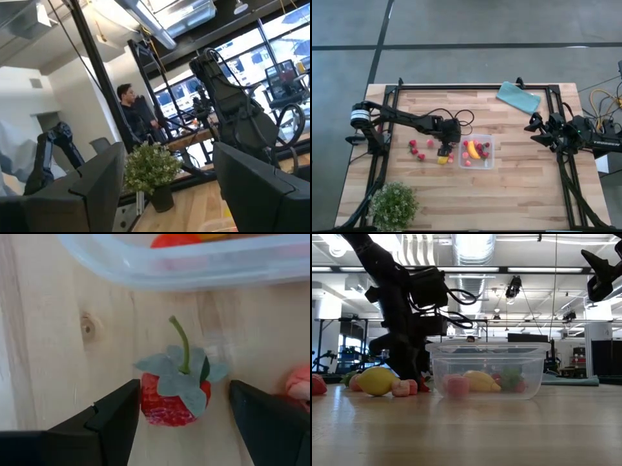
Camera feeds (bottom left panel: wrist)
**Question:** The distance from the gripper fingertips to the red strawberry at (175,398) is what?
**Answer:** 2.5 cm

